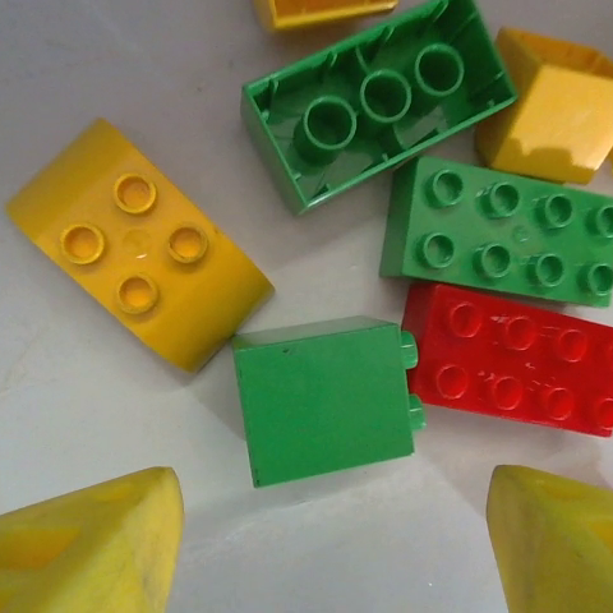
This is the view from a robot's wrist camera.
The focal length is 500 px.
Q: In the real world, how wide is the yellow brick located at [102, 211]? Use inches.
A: 1.2 in
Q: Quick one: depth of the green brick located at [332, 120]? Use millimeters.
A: 125 mm
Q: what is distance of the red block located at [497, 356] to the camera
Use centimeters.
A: 13.4 cm
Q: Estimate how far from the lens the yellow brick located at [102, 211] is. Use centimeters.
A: 11.4 cm
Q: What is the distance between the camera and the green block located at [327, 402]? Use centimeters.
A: 11.4 cm
